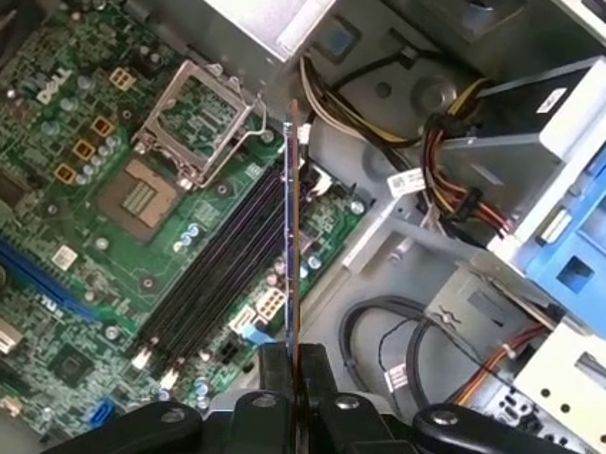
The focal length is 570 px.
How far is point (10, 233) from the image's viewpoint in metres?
0.338

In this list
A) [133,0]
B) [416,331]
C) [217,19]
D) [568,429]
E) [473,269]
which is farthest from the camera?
[416,331]

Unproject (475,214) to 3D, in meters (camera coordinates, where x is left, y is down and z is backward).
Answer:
(-0.102, -0.008, -0.348)

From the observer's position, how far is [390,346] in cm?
38.2

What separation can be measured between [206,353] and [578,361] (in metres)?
0.207

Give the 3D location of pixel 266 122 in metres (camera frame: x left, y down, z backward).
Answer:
(0.023, -0.066, -0.351)

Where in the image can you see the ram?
(289, 226)

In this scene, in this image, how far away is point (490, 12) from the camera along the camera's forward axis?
0.706 ft

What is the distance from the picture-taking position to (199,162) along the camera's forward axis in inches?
13.35

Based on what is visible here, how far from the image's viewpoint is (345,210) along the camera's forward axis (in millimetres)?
360

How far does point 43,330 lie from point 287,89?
0.217m

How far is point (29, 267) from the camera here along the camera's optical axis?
33.4 centimetres

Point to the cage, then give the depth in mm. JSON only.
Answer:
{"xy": [596, 240], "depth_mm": 220}

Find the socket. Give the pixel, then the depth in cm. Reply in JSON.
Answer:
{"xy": [199, 124], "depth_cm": 34.3}

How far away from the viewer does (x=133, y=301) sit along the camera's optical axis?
35.2 cm

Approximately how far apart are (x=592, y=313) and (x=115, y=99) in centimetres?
27.3

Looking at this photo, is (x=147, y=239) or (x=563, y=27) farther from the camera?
(x=147, y=239)

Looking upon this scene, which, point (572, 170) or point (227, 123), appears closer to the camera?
point (572, 170)

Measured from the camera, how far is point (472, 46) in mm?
322

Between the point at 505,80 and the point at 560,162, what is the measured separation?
0.121m
